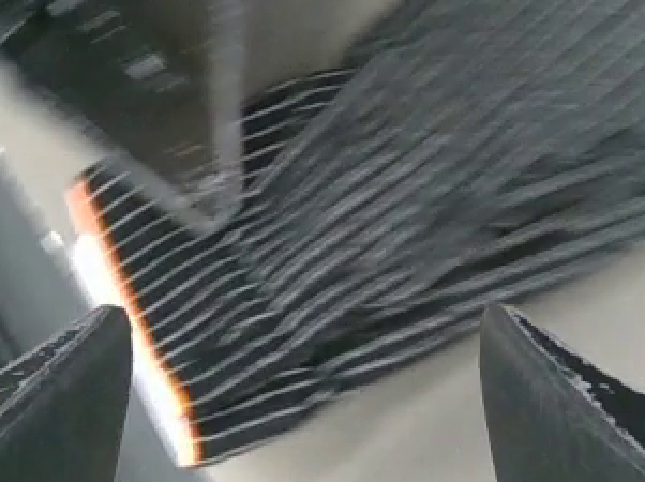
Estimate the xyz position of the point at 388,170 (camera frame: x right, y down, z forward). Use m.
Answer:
(0.019, -0.020, 0.235)

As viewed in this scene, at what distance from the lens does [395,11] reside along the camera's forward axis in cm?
24.0

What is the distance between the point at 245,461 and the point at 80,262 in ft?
0.25

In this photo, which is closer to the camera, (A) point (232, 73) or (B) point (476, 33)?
(A) point (232, 73)

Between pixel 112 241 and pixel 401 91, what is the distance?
0.306ft

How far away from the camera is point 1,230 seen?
0.26m

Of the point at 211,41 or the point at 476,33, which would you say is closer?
the point at 211,41

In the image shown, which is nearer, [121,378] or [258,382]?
[121,378]

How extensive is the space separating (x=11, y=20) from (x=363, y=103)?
10.4 cm

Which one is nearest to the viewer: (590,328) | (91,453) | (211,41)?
(91,453)

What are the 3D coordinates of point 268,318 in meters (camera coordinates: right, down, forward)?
(-0.015, 0.021, 0.234)

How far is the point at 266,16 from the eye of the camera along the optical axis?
24.7cm

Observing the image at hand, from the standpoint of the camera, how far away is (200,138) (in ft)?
0.68

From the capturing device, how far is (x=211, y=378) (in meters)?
0.23

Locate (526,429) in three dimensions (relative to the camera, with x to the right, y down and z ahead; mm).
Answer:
(29, 27, 119)

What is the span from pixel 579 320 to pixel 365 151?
7.4 cm

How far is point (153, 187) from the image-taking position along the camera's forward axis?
206mm

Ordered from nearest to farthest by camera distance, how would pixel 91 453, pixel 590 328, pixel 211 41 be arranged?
pixel 91 453 < pixel 211 41 < pixel 590 328

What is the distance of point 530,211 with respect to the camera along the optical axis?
228mm

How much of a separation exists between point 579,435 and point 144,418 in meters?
0.17

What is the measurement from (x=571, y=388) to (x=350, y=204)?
0.14 metres

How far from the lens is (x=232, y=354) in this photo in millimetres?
233

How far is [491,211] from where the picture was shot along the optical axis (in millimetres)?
230
